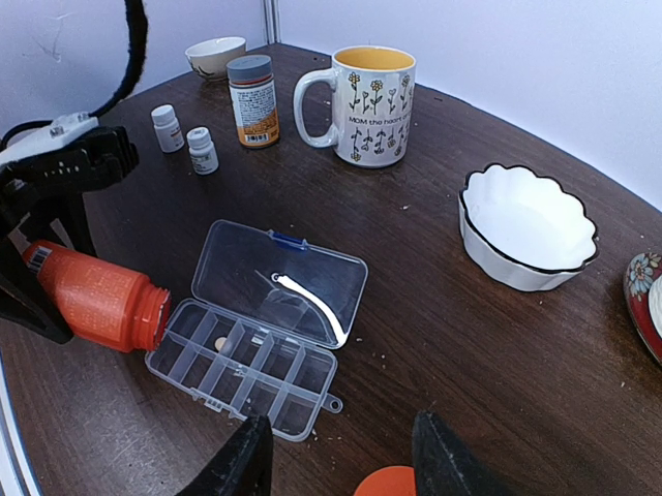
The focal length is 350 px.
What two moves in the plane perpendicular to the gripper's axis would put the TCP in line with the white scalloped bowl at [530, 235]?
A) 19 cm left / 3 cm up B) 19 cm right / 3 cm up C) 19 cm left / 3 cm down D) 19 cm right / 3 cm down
D
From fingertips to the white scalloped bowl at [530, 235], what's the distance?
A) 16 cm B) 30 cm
B
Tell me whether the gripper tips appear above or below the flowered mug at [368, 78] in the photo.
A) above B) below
B
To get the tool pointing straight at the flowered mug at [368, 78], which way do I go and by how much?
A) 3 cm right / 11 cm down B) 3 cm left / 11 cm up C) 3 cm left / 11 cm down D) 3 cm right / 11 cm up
D
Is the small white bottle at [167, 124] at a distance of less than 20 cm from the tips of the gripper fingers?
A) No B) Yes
A
